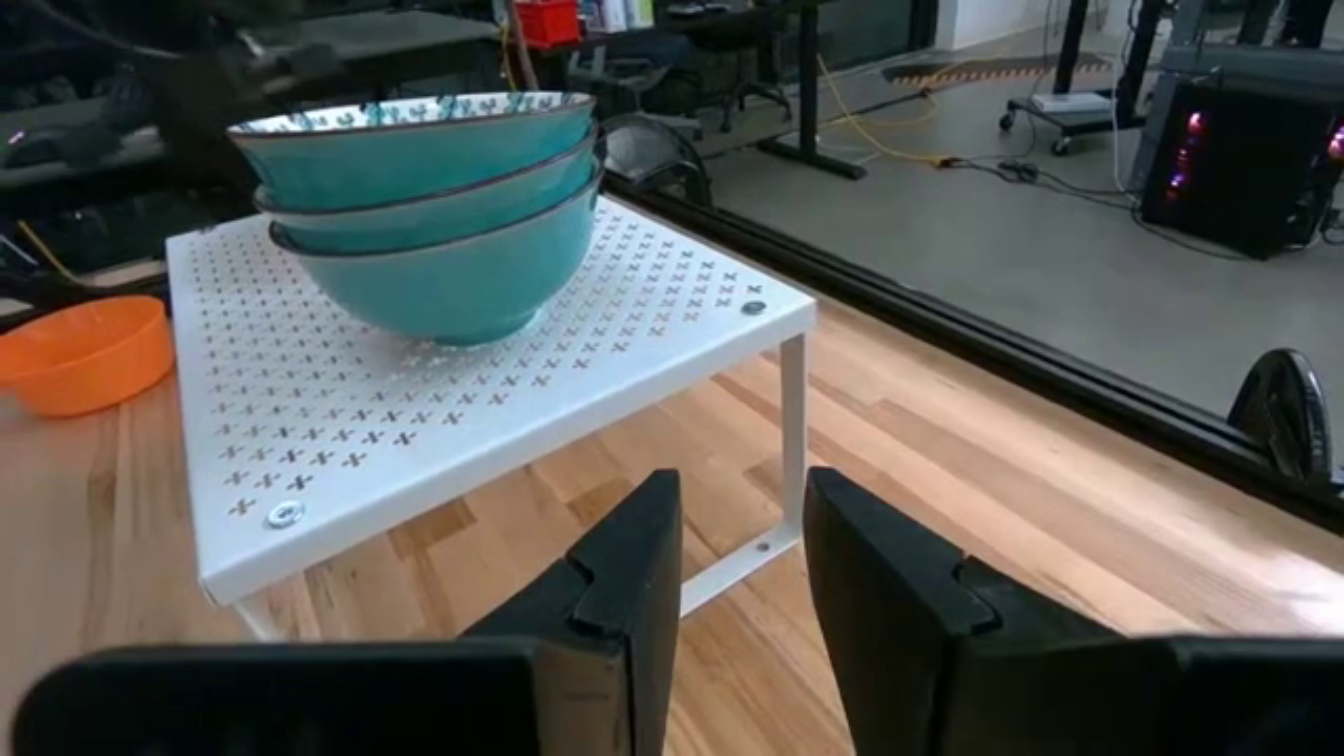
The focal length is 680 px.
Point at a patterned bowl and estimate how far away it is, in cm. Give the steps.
Position in the image: (446, 217)
Edges: (282, 227), (591, 172)
Apparent size = sqrt((591 - 282)^2 + (227 - 172)^2) = 314 px
Actual size: about 10.0 cm
Distance = focal length * actual size / apparent size = 680 * 10.0 / 314 = 21.7 cm
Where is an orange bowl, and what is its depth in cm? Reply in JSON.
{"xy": [99, 374], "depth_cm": 49.4}
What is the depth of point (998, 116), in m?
3.676
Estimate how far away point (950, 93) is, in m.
4.134
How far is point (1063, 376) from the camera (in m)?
0.411
